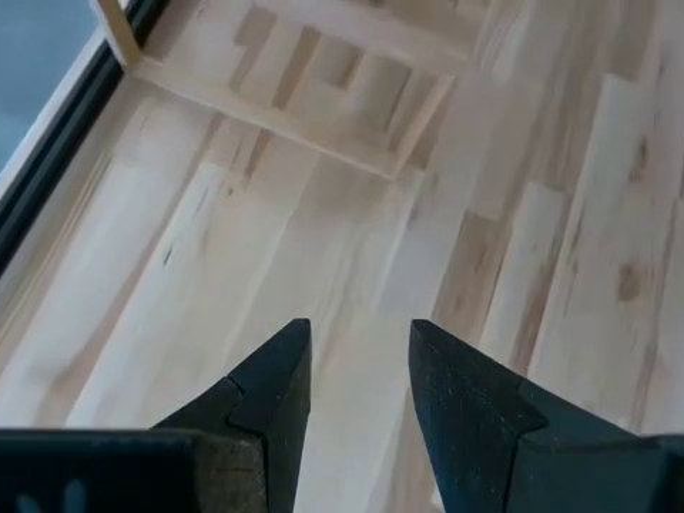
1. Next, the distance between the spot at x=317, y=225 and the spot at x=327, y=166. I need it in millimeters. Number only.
55
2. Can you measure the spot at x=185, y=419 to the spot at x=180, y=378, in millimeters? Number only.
303
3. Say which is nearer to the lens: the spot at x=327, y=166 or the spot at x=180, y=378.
spot at x=180, y=378
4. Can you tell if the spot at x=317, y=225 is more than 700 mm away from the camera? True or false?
False
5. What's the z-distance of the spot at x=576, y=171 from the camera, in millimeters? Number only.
427
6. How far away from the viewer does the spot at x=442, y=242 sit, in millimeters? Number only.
392
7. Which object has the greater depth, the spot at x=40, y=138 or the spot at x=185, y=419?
spot at x=40, y=138
